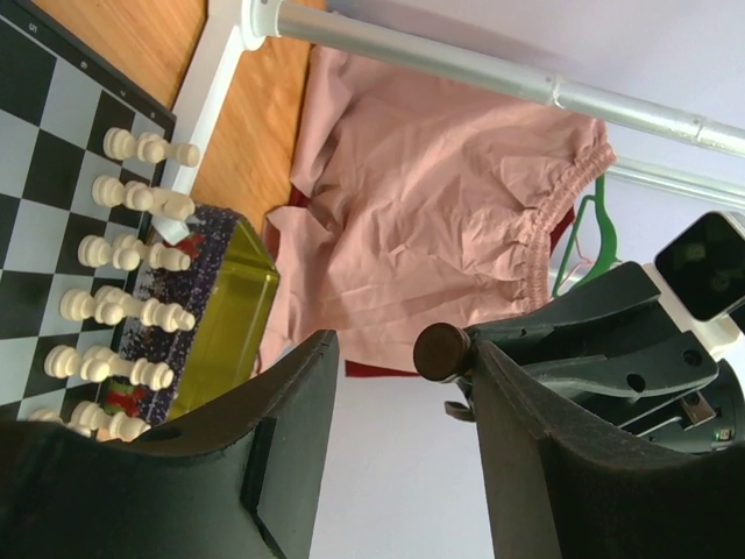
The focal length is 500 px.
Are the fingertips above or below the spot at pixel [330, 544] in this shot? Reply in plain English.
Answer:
In the shot, the fingertips are above the spot at pixel [330, 544].
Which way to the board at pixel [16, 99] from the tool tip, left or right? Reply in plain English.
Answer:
To reach the board, the hand has to go left.
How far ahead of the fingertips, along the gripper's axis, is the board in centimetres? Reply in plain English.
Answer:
Ignoring sideways offset, the board is ahead of the fingertips along the approach axis by 10.1cm.
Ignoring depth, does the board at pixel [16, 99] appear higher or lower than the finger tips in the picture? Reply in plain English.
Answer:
In the picture, the board at pixel [16, 99] appears higher than the finger tips.
